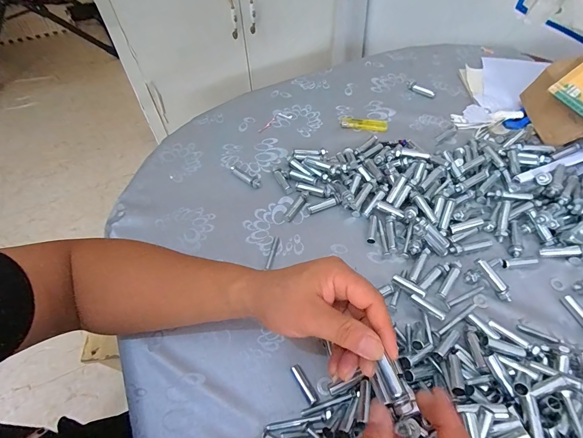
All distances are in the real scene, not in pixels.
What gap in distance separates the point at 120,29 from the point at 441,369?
110.1 cm

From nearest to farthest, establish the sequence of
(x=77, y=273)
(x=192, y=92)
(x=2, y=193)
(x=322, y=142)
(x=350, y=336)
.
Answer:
1. (x=350, y=336)
2. (x=77, y=273)
3. (x=322, y=142)
4. (x=192, y=92)
5. (x=2, y=193)

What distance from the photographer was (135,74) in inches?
39.82

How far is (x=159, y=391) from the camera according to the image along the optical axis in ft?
1.059

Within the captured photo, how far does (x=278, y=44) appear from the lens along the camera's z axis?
1.150 metres

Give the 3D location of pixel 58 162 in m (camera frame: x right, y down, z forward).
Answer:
(-1.108, -0.268, 1.523)

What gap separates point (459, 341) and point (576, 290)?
0.160 metres

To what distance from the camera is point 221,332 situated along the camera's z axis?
355 millimetres

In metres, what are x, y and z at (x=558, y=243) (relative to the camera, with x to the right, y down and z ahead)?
(0.330, 0.030, 0.395)

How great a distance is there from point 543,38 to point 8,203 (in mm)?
1967

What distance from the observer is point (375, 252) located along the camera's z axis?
15.99 inches

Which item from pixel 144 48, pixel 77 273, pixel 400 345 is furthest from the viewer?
pixel 144 48

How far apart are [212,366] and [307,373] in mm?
99

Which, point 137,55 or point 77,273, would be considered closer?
point 77,273

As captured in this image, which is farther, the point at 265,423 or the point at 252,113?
the point at 252,113

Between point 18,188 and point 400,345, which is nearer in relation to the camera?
point 400,345

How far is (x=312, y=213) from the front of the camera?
0.444 m

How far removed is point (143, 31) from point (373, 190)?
88.3cm

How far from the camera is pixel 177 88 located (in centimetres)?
108.1

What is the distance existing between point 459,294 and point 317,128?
33.6cm

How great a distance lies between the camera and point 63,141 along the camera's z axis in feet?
5.237

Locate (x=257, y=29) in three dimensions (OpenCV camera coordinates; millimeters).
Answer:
(-116, -638, 1077)

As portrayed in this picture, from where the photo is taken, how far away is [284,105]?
579mm
